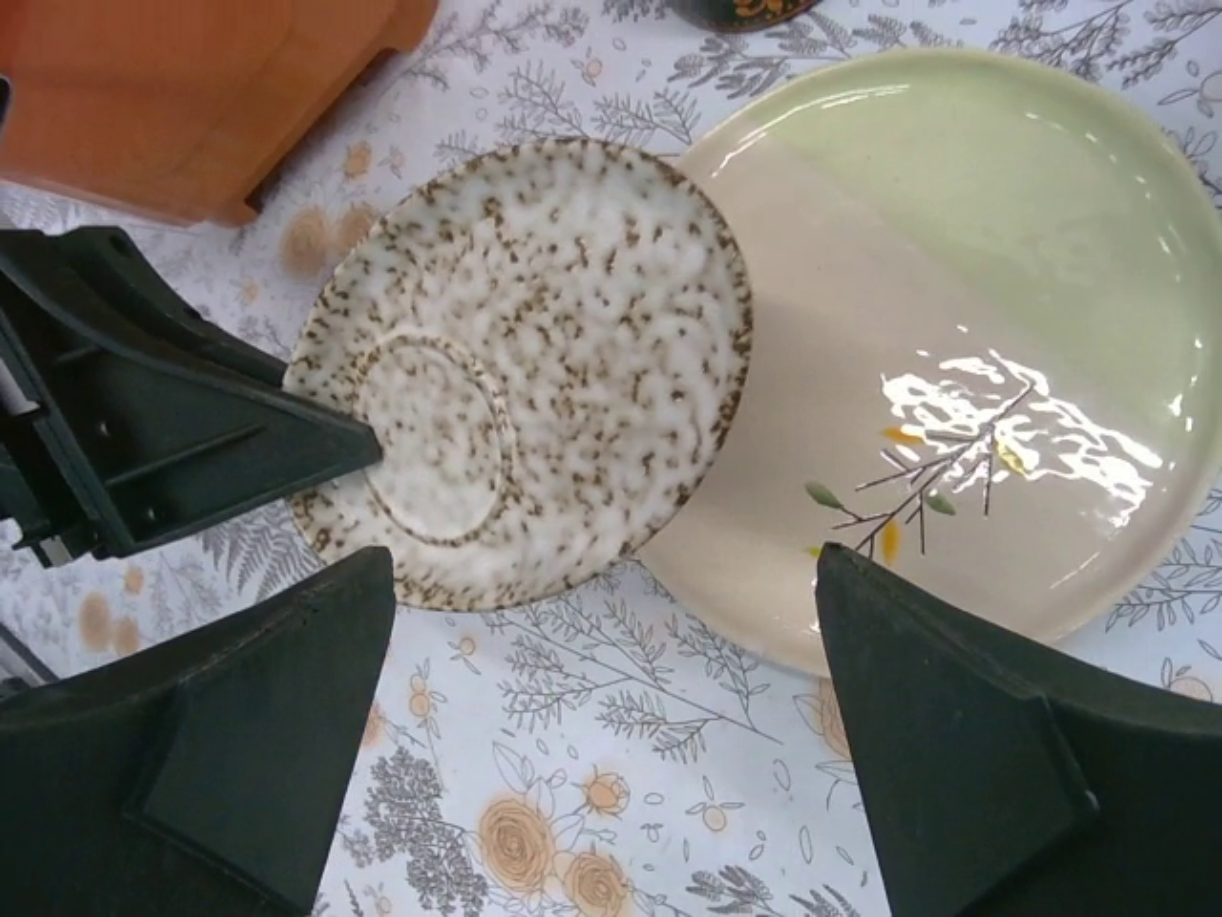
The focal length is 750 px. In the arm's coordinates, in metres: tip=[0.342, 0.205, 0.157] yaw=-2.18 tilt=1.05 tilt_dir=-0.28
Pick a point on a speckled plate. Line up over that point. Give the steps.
Speckled plate: at (537, 325)
Where the gripper would land: (796, 551)
Offset right in the picture ≈ -0.037 m
Offset up in the picture ≈ 0.060 m
Picture right, in the arm's axes = (cos(yaw), sin(yaw)) = (cos(-2.18), sin(-2.18)) = (-0.572, -0.820)
Picture up, in the arm's axes = (-sin(yaw), cos(yaw)) = (0.820, -0.572)
Move = offset right × picture right + offset up × picture up = -0.037 × (-0.572, -0.820) + 0.060 × (0.820, -0.572) = (0.070, -0.004) m
Target = tip + move = (0.342, 0.205) + (0.070, -0.004) = (0.412, 0.201) m
Length of the move = √(0.070² + (-0.004)²) = 0.070 m
Lined up already (within 0.02 m)? 0.070 ≥ 0.02, so no
